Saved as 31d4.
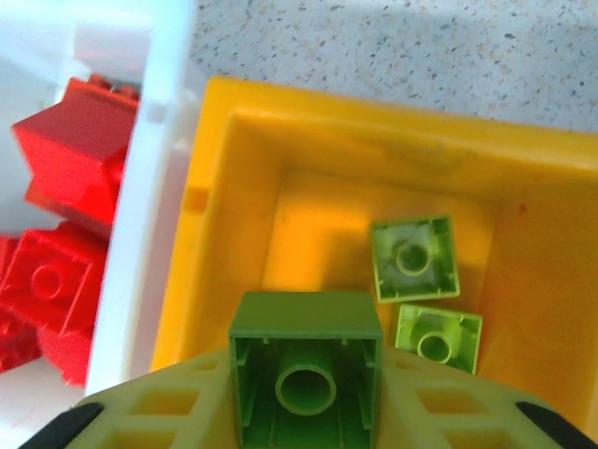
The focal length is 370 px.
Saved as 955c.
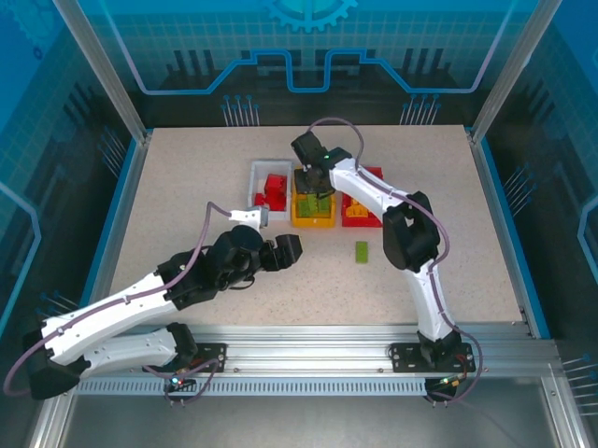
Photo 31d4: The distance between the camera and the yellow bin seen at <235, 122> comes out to 9.9 cm.
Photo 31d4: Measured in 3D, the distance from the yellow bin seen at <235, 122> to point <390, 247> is 8.2 cm.
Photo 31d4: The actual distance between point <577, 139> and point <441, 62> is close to 9.8 cm.
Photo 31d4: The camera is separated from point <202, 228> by 9.9 cm.
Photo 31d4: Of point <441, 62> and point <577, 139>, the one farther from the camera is point <441, 62>.
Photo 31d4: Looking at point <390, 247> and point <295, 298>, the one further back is point <390, 247>.
